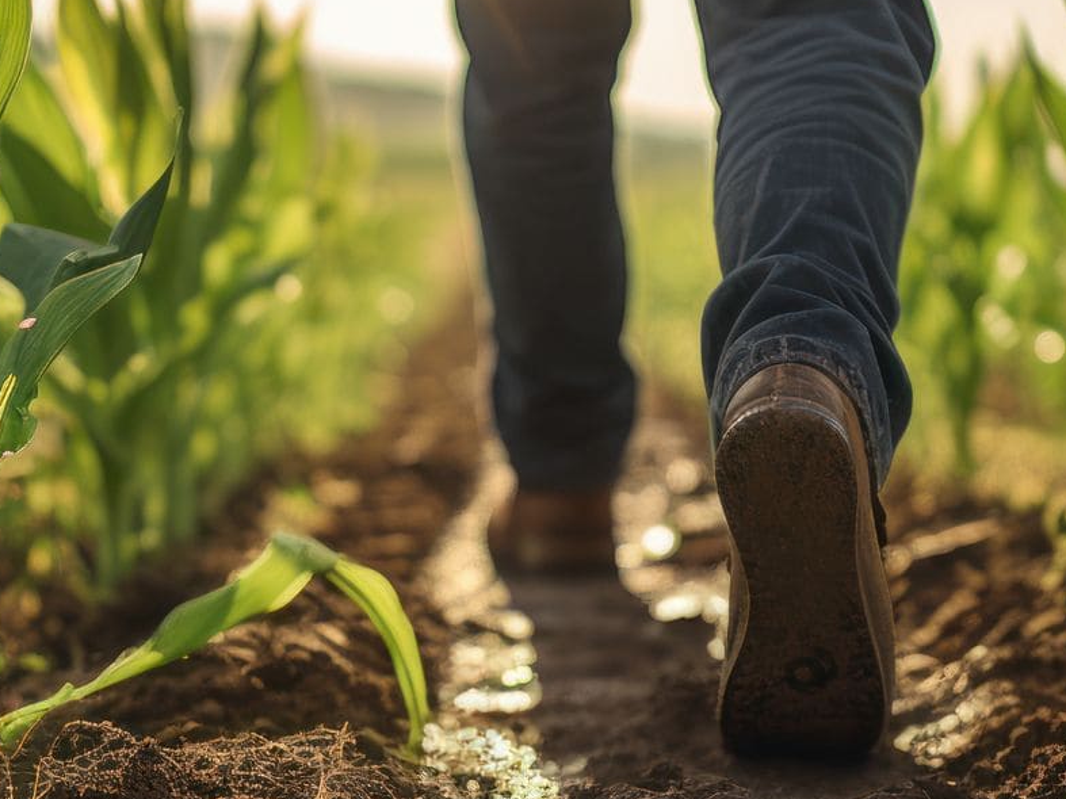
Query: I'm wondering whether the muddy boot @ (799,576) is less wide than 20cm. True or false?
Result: True
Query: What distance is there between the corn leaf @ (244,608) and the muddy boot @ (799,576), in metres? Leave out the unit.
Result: 0.361
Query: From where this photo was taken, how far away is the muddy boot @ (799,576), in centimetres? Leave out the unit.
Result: 118.5
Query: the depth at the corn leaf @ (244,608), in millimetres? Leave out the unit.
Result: 1065
